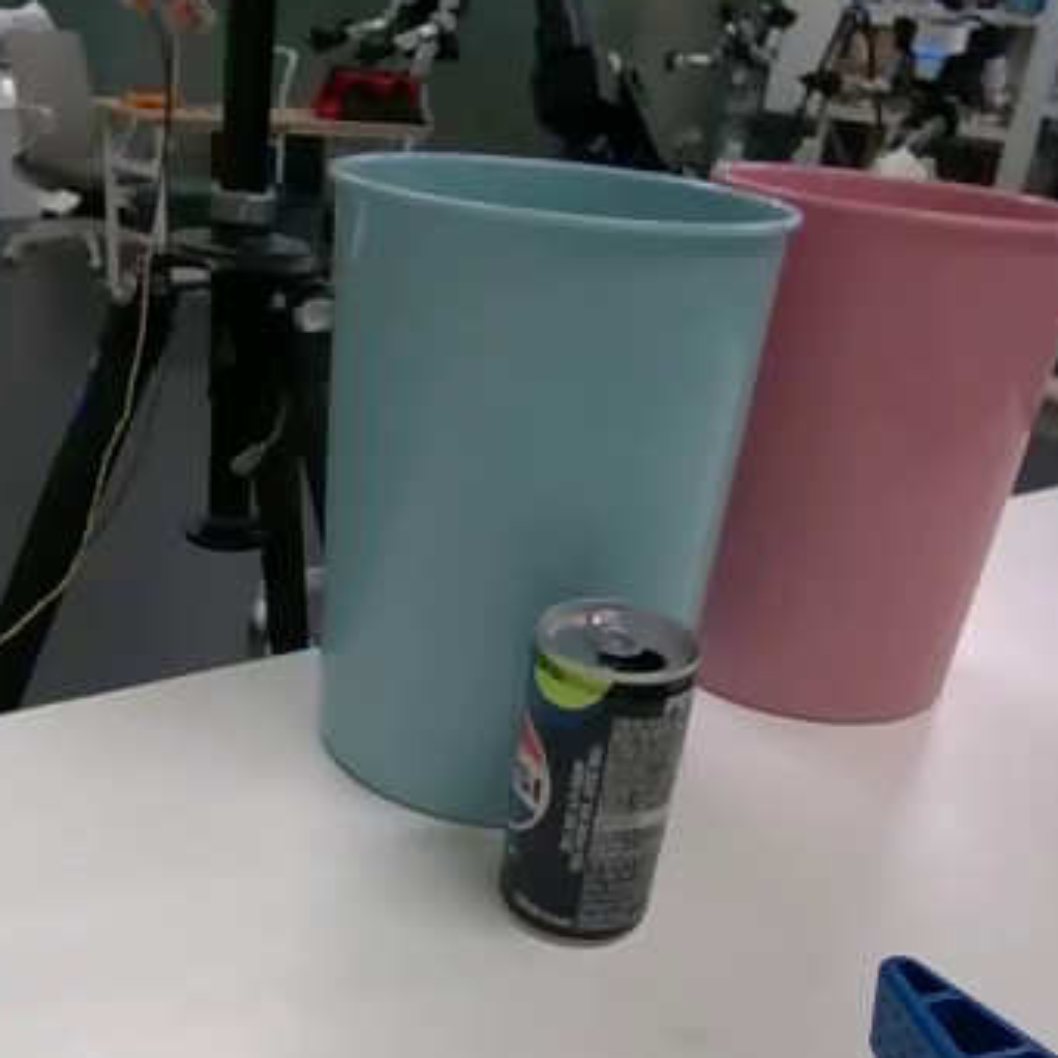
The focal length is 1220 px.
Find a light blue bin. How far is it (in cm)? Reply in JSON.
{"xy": [504, 389], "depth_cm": 38.1}
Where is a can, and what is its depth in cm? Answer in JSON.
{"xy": [606, 705], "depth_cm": 36.4}
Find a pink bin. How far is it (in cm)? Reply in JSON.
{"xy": [901, 376], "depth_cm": 47.9}
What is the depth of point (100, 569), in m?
2.735
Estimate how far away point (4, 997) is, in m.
0.364
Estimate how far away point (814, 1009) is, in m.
0.384
